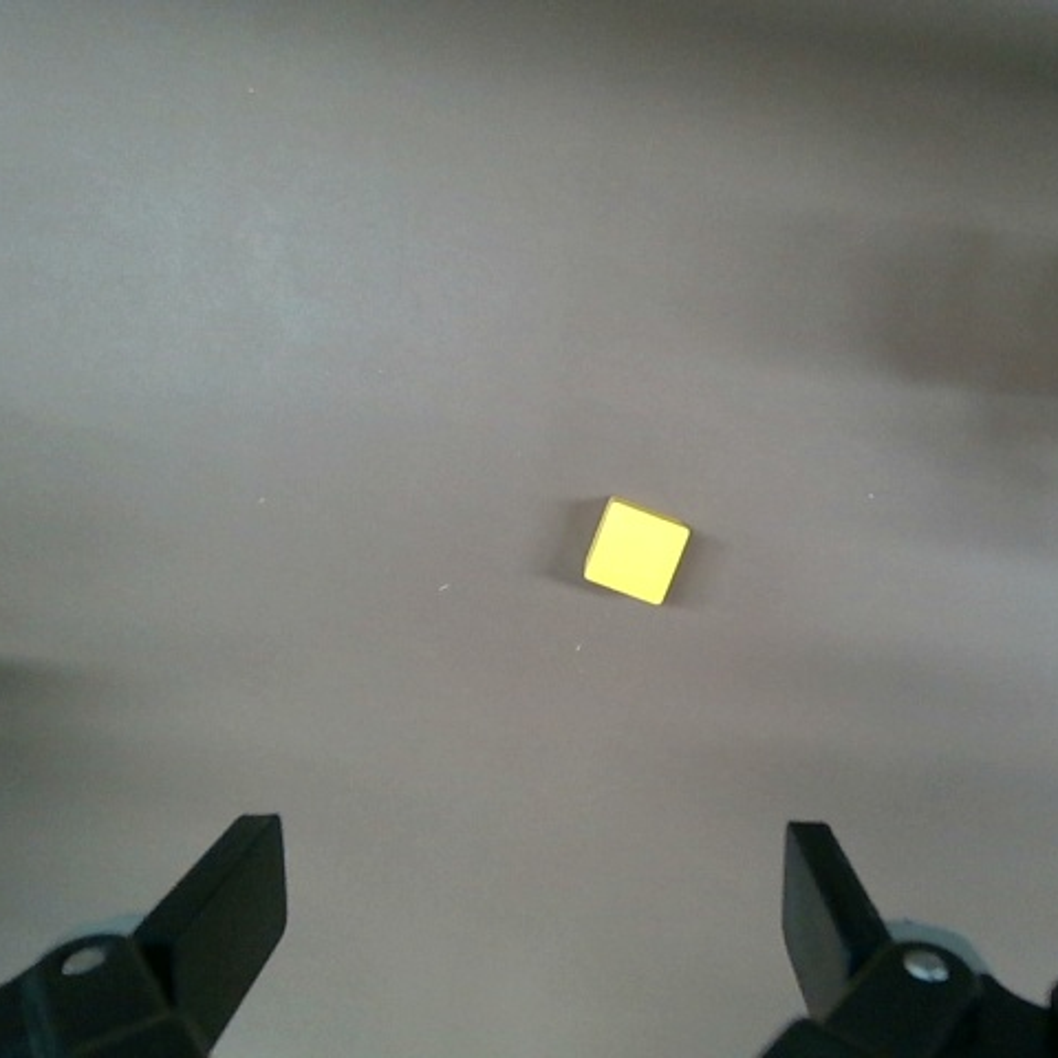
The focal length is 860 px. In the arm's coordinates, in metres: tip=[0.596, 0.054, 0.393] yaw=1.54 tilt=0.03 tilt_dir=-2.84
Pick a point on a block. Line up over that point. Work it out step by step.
Block: pixel (635, 554)
Where the gripper would land: (583, 572)
Error right in the image: about 0.032 m
Error up in the image: about 0.017 m
Image right, in the arm's axes = (cos(yaw), sin(yaw)) = (cos(1.54), sin(1.54)) = (0.031, 1.000)
Image up, in the arm's axes = (-sin(yaw), cos(yaw)) = (-1.000, 0.031)
Move = error right * image right + error up * image up = 0.032 * (0.031, 1.000) + 0.017 * (-1.000, 0.031) = (-0.016, 0.033) m
New position = tip + move = (0.596, 0.054) + (-0.016, 0.033) = (0.580, 0.087) m
Length of the move = sqrt((-0.016)^2 + 0.033^2) = 0.037 m
Lined up already (within 0.02 m)? 0.037 >= 0.02, so no
